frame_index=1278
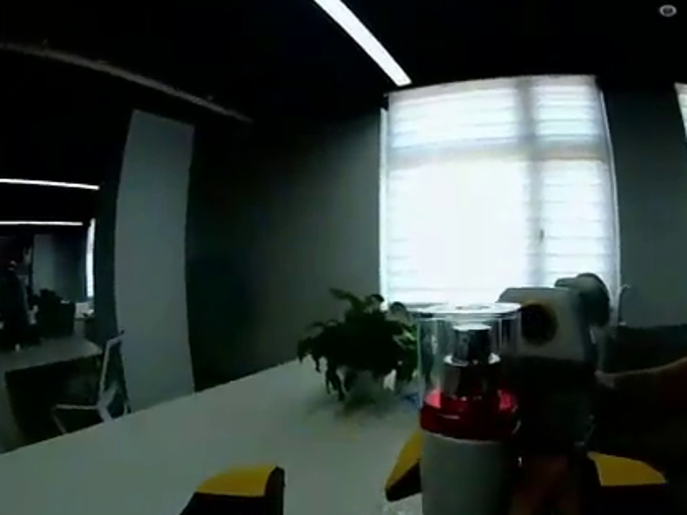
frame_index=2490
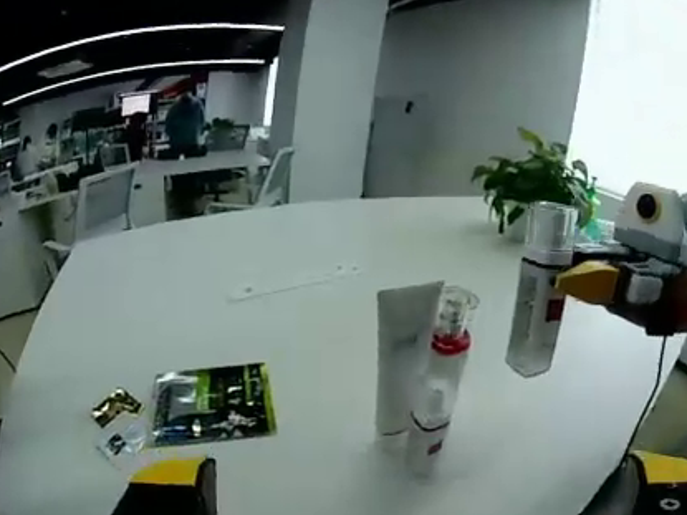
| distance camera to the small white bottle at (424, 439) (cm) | 26 |
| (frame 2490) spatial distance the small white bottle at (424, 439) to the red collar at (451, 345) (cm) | 9 |
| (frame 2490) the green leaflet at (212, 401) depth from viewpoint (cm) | 38 |
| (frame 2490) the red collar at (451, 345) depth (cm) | 29 |
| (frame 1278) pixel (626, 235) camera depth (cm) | 184 |
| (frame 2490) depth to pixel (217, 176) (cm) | 344 |
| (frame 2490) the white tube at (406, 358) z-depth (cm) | 28 |
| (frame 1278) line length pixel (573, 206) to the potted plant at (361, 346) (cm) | 197 |
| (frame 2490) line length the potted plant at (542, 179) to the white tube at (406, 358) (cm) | 88 |
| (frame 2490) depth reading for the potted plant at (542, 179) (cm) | 90 |
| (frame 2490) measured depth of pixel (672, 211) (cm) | 19 |
